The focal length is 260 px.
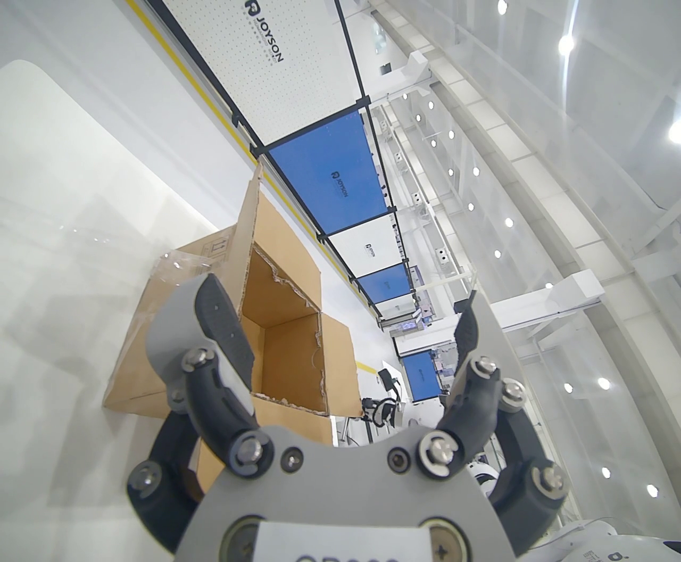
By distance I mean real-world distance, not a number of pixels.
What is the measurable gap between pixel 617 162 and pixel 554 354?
3.82m

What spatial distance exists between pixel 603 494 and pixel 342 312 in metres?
6.11

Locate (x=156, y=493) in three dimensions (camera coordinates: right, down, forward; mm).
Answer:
(-49, 55, 61)

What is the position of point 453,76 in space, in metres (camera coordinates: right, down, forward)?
(2.358, -4.531, 5.390)

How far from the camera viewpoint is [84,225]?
1.042 ft

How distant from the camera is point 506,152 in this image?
469.8 cm

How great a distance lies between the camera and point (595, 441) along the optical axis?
169.81 inches

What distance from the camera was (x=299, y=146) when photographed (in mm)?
2365

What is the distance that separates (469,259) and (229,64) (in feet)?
19.60

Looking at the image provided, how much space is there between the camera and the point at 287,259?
0.51 metres

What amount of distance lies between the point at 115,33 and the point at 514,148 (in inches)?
227.50

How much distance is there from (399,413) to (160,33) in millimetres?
2477

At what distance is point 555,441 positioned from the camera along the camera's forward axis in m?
4.82

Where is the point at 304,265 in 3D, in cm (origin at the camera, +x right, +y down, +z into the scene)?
(-9.6, -3.7, 58.6)

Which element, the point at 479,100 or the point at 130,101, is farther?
the point at 479,100

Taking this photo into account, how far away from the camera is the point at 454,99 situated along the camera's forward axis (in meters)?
5.63

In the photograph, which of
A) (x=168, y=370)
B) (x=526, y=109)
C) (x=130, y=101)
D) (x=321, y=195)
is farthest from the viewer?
(x=526, y=109)

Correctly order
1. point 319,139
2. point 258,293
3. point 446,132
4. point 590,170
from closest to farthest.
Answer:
point 258,293 → point 319,139 → point 590,170 → point 446,132

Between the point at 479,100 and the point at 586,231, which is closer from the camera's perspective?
the point at 586,231

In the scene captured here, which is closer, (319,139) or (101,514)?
(101,514)

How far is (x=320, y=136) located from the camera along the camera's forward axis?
2.32 meters

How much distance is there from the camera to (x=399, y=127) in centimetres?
695.7

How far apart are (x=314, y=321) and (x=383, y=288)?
4373 mm
